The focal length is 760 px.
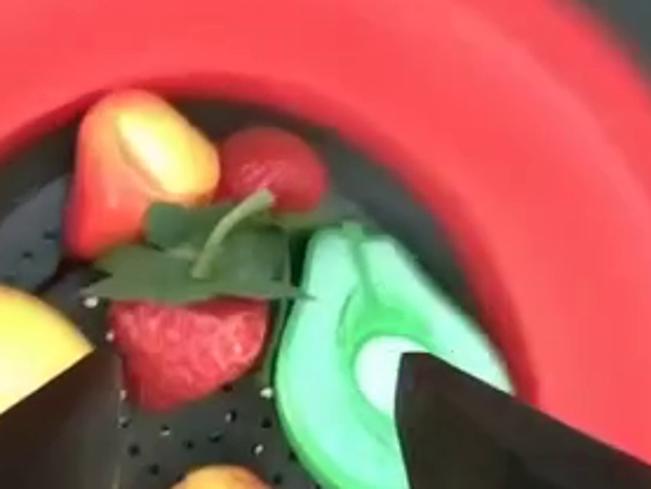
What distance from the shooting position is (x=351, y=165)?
0.174 metres

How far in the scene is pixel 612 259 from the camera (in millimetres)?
155

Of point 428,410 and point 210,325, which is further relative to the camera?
point 210,325

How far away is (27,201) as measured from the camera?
0.524 feet

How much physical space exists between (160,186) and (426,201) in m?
0.061

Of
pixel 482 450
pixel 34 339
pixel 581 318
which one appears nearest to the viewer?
pixel 482 450

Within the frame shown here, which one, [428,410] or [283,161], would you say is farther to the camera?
[283,161]

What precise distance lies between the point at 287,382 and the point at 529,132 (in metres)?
0.068

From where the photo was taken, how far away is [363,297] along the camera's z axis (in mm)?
166

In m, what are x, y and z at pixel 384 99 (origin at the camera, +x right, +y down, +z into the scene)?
(0.011, -0.029, 0.157)

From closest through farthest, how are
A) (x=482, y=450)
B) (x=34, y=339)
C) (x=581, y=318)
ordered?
1. (x=482, y=450)
2. (x=34, y=339)
3. (x=581, y=318)

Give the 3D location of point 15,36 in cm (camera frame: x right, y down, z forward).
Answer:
(-5.3, -3.6, 12.3)

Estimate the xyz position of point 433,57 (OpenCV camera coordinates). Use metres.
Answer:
(0.019, -0.035, 0.147)

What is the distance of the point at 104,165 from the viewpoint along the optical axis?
0.143 meters

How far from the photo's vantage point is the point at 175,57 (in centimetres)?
14.5

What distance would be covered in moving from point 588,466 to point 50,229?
0.407 ft

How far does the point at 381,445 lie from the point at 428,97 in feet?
0.234

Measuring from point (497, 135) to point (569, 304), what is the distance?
0.037m

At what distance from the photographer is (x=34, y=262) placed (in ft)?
0.528

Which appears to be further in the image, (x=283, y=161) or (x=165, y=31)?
(x=283, y=161)

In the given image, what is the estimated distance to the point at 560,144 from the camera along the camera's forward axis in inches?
5.95

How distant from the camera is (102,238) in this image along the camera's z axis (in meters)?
0.147
